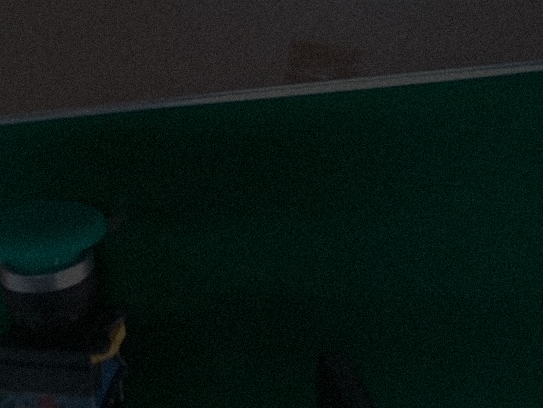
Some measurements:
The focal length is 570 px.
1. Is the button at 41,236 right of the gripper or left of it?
left
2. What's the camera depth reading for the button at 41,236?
17.1 cm
